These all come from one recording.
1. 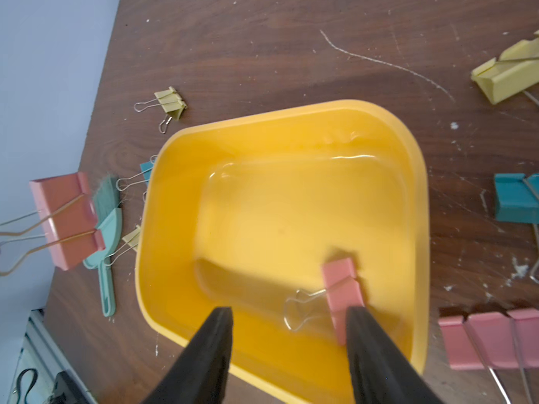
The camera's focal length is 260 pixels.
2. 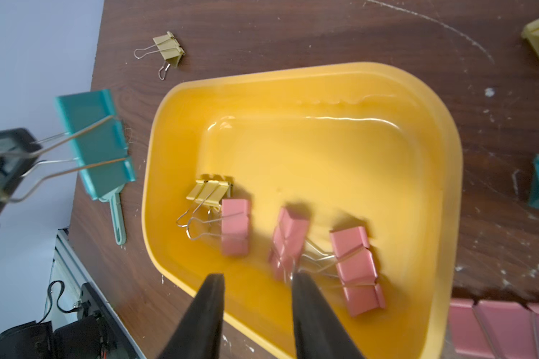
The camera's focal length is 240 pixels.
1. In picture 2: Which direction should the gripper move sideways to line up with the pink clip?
Right
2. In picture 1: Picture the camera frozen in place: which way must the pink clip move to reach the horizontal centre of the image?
Right
